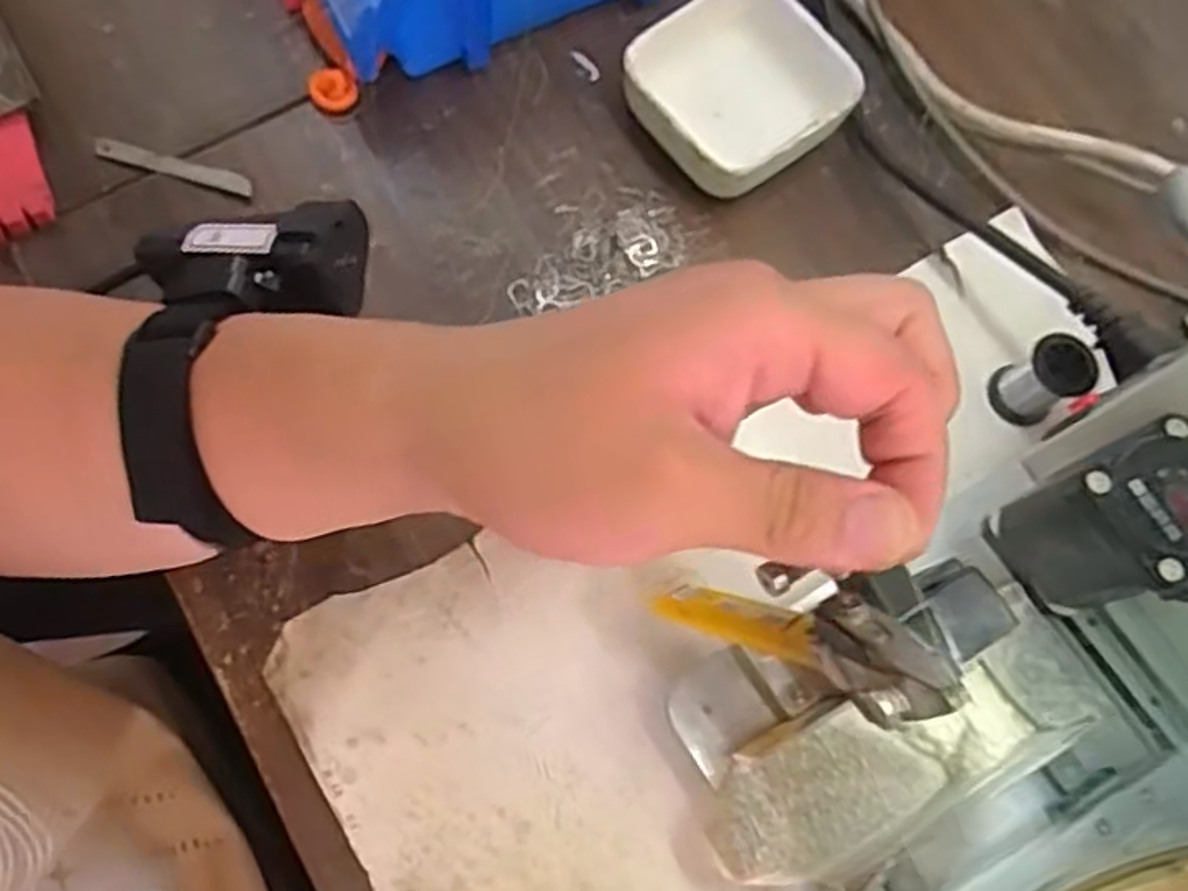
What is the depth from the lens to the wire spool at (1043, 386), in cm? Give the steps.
Edge pixels: (991, 409), (1095, 351)
Physical size parallel to the image plane: about 4.8 cm
Size in pixels = sqrt((1095 - 991)^2 + (409 - 351)^2) = 119 px
Focal length: about 950 px
Distance from the camera = focal length * physical size / size in pixels = 950 * 4.8 / 119 = 38.3 cm
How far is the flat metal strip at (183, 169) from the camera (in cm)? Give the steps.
Edge pixels: (93, 147), (253, 190)
Physical size parallel to the image plane: about 7.6 cm
Size in pixels = sqrt((253 - 93)^2 + (190 - 147)^2) = 166 px
Distance from the camera = focal length * physical size / size in pixels = 950 * 7.6 / 166 = 43.5 cm
